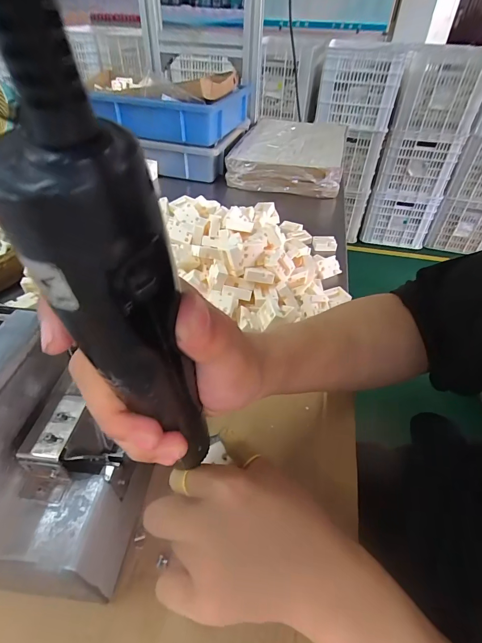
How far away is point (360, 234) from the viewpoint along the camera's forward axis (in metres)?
2.062

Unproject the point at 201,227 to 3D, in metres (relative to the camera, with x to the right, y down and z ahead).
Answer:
(-0.051, -0.122, 0.448)

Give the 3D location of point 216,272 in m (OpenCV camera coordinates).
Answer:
(-0.029, -0.056, 0.401)

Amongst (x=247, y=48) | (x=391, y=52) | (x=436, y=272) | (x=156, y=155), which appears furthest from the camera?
(x=391, y=52)

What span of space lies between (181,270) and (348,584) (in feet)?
1.145

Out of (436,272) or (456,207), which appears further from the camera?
(456,207)

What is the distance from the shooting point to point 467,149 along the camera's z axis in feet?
5.488

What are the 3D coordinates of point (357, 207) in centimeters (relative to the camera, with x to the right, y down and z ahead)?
(66.6, -65.1, 197.1)

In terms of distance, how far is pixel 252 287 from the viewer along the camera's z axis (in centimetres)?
42.6

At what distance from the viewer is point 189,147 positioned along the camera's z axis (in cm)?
73.0

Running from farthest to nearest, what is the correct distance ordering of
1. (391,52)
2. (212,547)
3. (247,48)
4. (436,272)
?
1. (391,52)
2. (247,48)
3. (436,272)
4. (212,547)

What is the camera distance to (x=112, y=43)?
67.94 inches

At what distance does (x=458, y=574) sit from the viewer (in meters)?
0.290

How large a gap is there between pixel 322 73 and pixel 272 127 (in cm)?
99.1

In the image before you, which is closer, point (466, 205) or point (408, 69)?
point (408, 69)

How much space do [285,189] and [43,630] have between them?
729mm

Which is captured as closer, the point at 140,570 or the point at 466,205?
the point at 140,570

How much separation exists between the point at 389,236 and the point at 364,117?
68.1cm

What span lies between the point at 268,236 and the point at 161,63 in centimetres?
84.0

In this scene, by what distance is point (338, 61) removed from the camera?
1523 millimetres

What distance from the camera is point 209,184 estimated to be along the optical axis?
2.581ft

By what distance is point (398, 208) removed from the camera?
195.3 centimetres

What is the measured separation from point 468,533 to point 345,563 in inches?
7.37
